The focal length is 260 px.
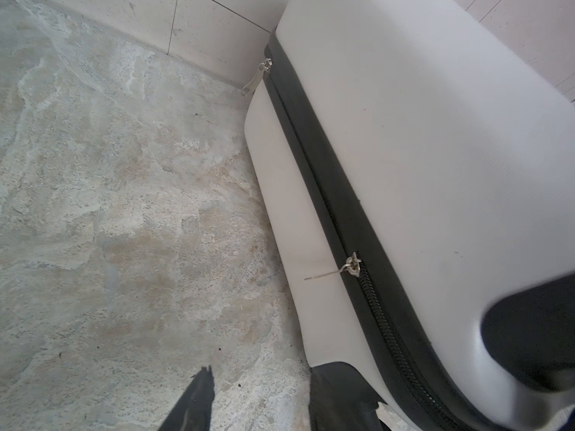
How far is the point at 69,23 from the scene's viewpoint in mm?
296

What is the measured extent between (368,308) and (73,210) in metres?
0.235

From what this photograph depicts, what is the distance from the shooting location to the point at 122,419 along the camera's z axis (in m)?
0.149

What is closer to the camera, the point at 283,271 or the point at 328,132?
the point at 328,132

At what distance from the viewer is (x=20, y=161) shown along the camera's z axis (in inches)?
7.59

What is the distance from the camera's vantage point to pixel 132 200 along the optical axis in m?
0.228

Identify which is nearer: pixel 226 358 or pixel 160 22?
pixel 226 358

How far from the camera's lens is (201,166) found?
0.293 metres

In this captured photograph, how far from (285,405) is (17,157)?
296 millimetres

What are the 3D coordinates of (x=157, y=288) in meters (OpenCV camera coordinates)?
(-0.109, 0.057, 0.202)

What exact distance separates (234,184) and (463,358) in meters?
0.253

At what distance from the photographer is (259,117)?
309mm

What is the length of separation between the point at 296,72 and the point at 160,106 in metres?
0.174

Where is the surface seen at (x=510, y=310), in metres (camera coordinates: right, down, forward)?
(0.091, 0.037, 0.113)

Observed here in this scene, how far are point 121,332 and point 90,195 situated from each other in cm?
11.5

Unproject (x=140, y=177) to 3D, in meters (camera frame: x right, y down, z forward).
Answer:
(-0.147, -0.035, 0.245)

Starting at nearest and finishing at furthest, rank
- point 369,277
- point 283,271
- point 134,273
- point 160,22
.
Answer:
point 369,277
point 134,273
point 283,271
point 160,22

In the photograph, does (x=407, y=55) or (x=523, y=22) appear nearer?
(x=407, y=55)

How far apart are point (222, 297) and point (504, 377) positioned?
0.626ft

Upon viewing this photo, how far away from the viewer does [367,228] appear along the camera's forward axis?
0.538ft

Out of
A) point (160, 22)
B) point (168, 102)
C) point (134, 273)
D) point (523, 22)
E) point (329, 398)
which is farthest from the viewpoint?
point (523, 22)

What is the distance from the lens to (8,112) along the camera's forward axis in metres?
0.207

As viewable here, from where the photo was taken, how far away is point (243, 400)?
0.636ft
